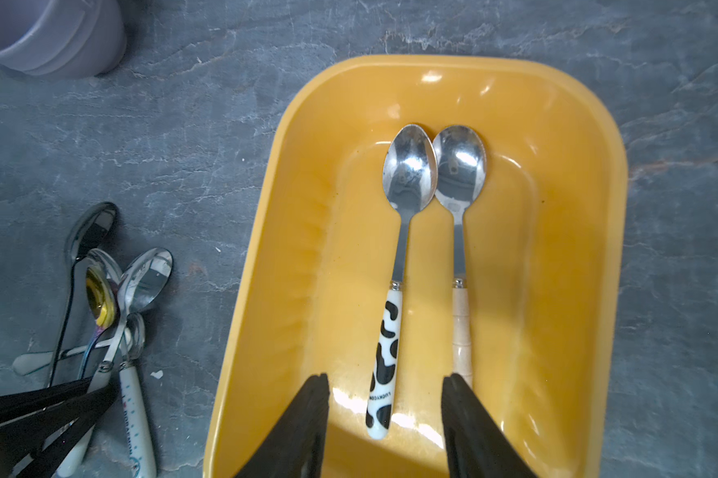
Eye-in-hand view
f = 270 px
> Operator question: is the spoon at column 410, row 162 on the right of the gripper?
Yep.
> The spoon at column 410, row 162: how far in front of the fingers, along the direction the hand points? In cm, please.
11
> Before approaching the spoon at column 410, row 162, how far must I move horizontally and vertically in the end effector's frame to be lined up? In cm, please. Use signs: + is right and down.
1, -5
